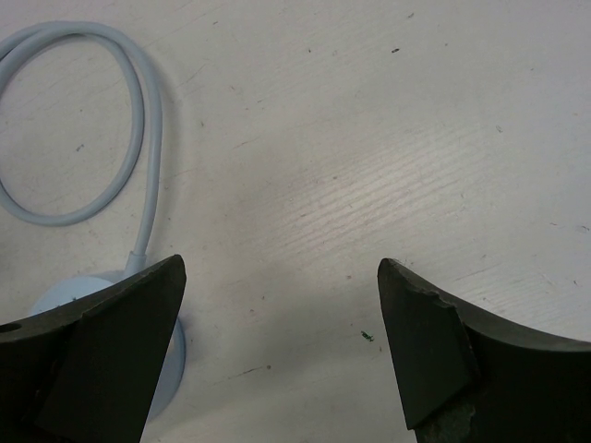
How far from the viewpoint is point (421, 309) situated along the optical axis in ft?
0.328

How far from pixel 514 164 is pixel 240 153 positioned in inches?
6.17

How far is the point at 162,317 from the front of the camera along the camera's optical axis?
128 millimetres

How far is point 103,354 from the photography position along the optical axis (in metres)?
0.089

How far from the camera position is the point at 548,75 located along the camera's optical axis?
0.626 ft

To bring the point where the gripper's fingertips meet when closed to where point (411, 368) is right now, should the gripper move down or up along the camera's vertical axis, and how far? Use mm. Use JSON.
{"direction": "down", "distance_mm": 26}

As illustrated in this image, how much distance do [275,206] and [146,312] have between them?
0.392 ft

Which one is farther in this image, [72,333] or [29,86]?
[29,86]

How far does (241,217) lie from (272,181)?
1.17 inches

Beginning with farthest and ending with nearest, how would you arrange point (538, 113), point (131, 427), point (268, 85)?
point (268, 85)
point (538, 113)
point (131, 427)

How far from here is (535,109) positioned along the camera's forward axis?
0.191 m

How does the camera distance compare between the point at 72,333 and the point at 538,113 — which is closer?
the point at 72,333

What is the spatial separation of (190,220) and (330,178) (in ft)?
0.306

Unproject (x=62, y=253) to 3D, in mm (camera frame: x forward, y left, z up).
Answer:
(255, 166, -19)

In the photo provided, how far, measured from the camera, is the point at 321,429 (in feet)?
0.678

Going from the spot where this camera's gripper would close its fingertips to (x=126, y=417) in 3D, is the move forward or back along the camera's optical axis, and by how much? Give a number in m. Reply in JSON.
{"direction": "back", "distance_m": 0.048}

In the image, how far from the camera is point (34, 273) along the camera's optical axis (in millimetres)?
259

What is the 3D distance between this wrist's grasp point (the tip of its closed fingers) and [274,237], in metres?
0.071

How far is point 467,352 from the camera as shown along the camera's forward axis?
74mm

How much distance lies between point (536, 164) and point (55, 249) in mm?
311

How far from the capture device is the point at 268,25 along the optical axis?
9.04 inches

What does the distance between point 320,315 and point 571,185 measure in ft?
0.489

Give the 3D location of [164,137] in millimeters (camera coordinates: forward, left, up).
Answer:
(242, 88, 60)

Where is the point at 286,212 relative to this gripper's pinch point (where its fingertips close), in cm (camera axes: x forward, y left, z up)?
(7.0, -0.1, 2.5)

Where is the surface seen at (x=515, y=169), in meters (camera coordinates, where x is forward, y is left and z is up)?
(0.191, -0.117, 0.031)

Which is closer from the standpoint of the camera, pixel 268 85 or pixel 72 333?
pixel 72 333

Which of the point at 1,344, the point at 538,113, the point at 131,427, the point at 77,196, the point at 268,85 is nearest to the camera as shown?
the point at 1,344
